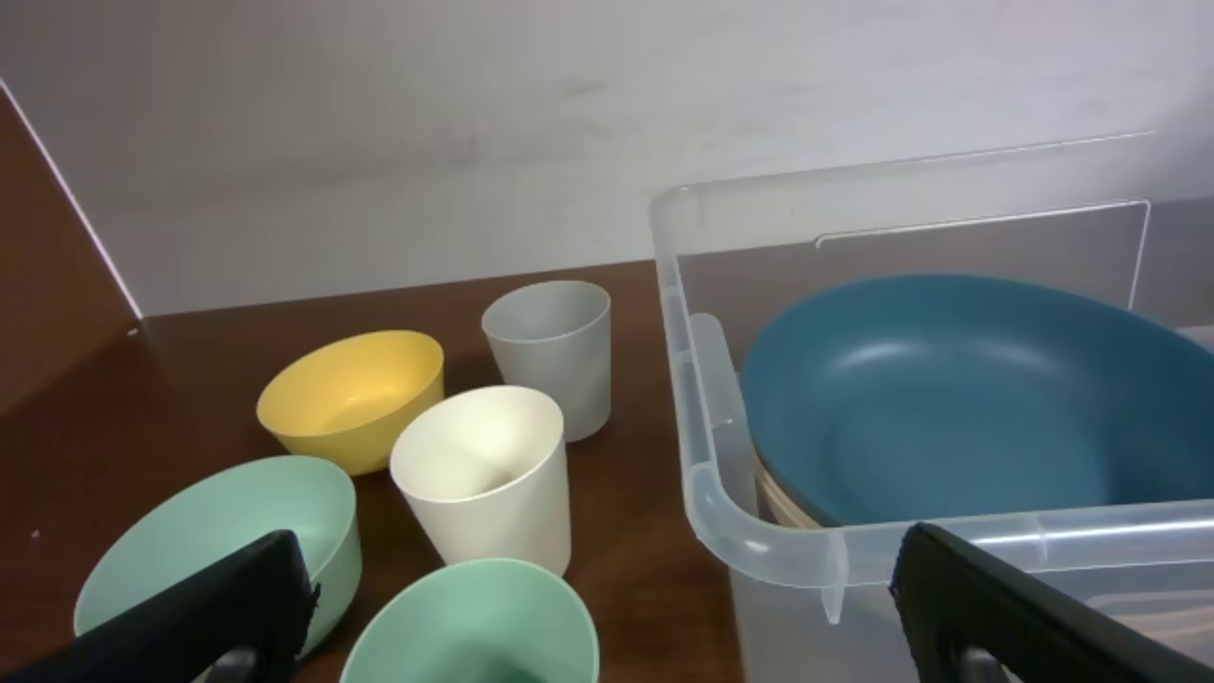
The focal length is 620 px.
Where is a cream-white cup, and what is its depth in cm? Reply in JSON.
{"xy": [478, 454], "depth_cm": 31.1}
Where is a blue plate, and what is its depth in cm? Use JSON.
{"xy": [958, 395], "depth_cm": 32.8}
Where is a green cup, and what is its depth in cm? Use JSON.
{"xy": [486, 625], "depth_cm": 21.6}
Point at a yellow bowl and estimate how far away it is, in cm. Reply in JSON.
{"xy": [338, 405], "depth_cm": 44.6}
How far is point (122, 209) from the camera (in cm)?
60.9
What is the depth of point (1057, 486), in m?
0.274
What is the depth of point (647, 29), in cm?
52.4
